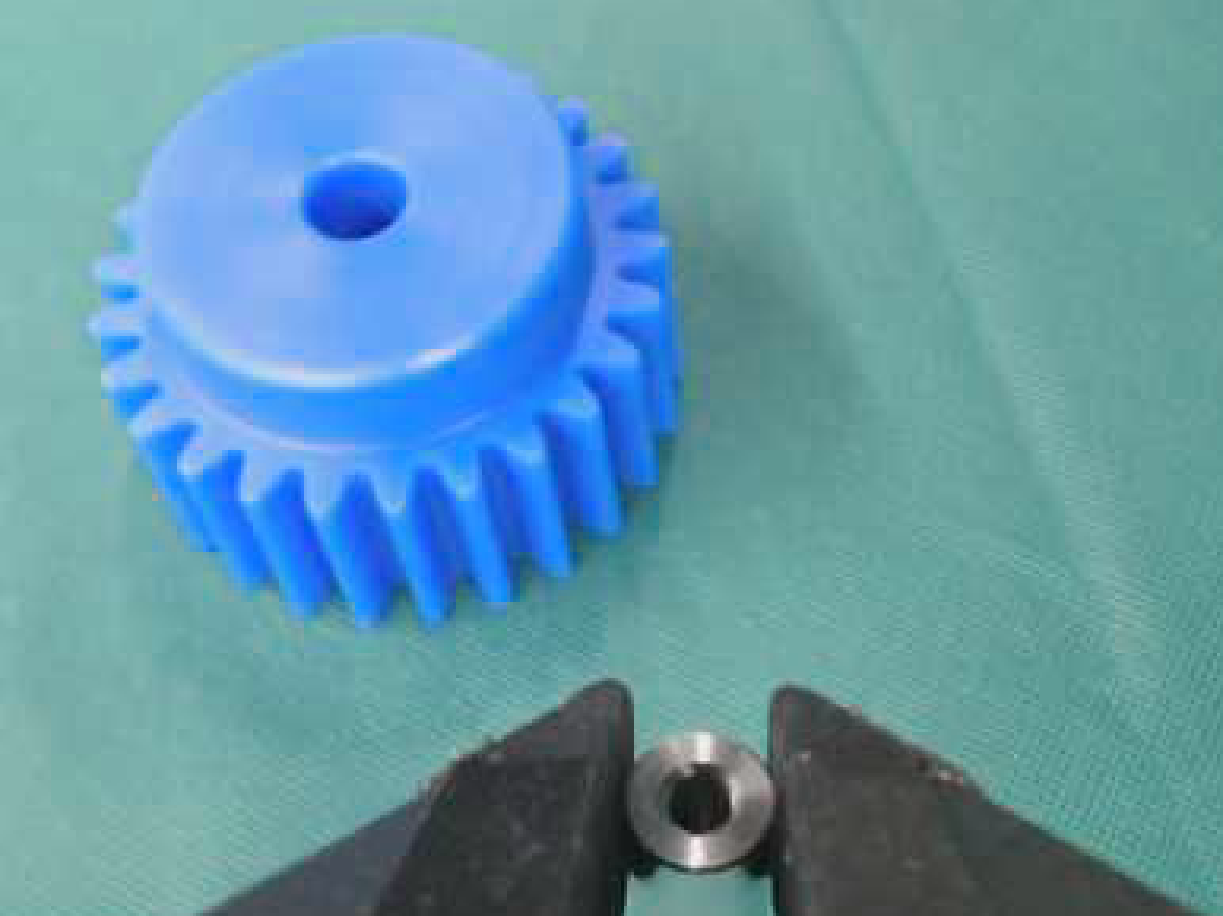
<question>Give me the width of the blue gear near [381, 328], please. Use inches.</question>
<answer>3.0 in.</answer>
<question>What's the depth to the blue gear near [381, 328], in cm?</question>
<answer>25.6 cm.</answer>
